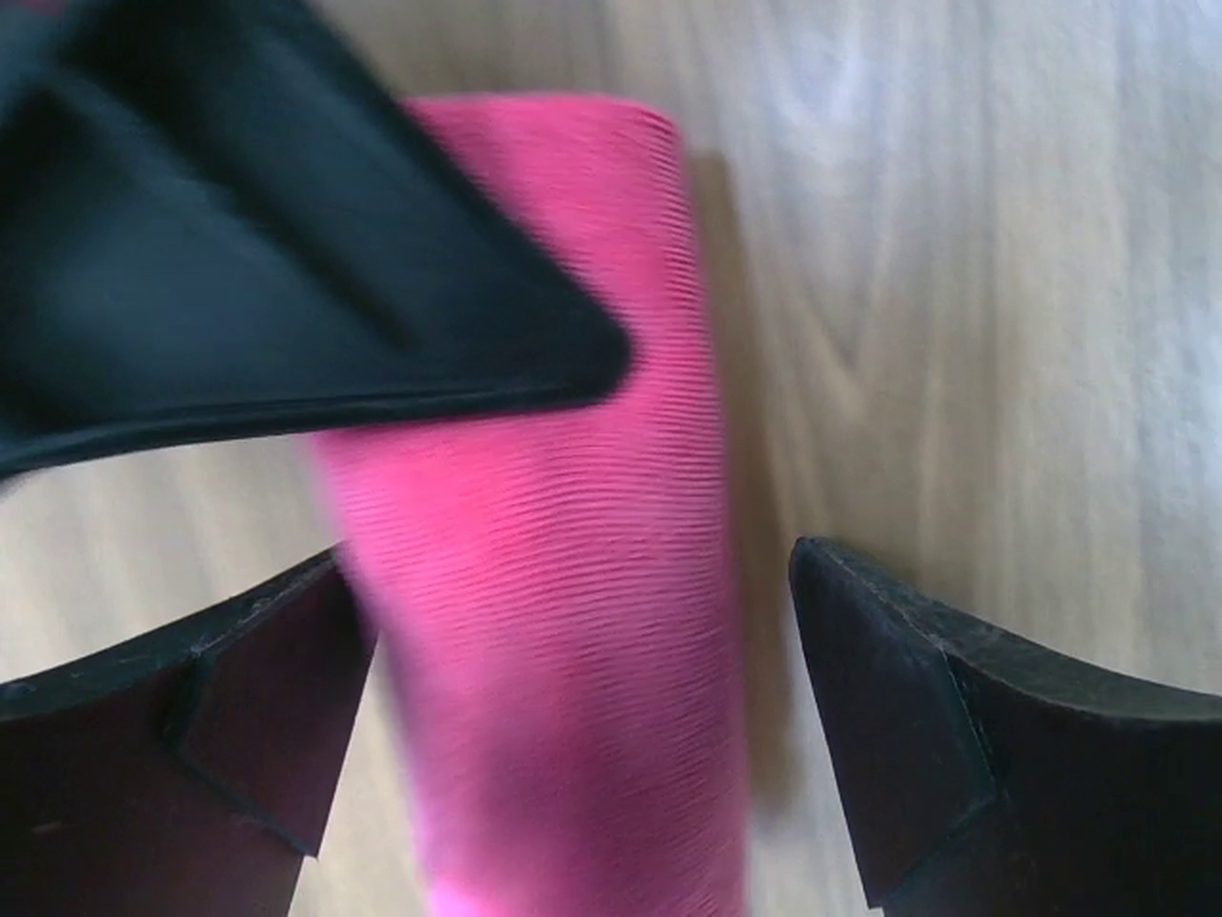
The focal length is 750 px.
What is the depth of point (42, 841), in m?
0.063
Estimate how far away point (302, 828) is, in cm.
11.2
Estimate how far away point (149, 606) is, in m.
0.250
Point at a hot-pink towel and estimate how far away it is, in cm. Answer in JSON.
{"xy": [537, 558], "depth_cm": 11.5}
